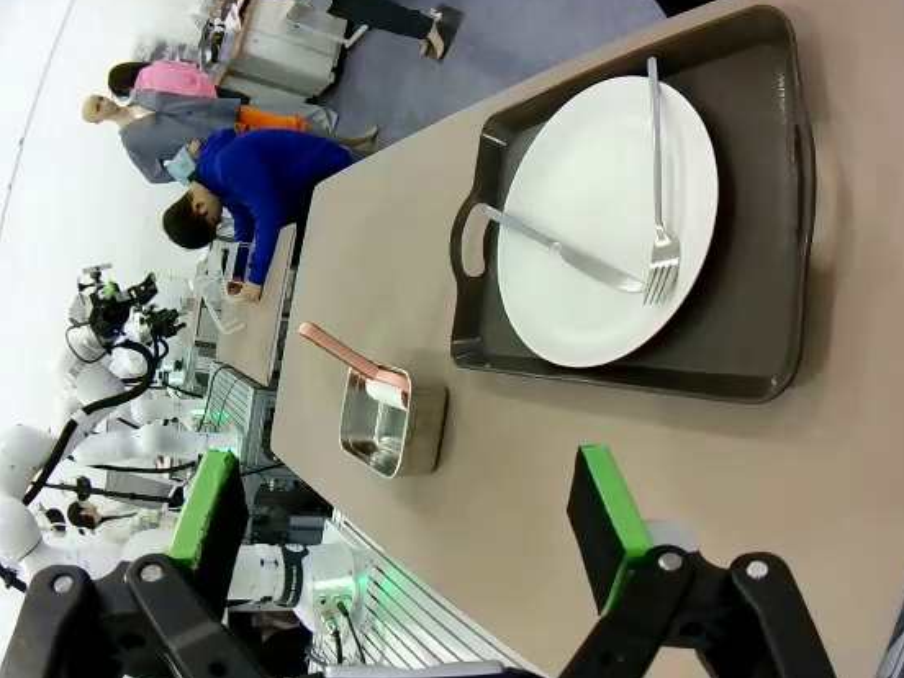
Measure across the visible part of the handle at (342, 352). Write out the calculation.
True size ~ 11.2 cm
Edge pixels: (300, 324), (378, 376)
Apparent size = sqrt((378 - 300)**2 + (376 - 324)**2) = 94 px
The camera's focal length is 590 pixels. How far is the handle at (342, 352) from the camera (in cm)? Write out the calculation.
Depth = focal length * true size / apparent size = 590 * 11.2 / 94 = 70.3 cm
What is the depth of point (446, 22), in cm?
287.8
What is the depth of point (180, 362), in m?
4.29
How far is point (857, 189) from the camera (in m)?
0.30
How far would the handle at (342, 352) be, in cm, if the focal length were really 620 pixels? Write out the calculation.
Depth = focal length * true size / apparent size = 620 * 11.2 / 94 = 73.9 cm
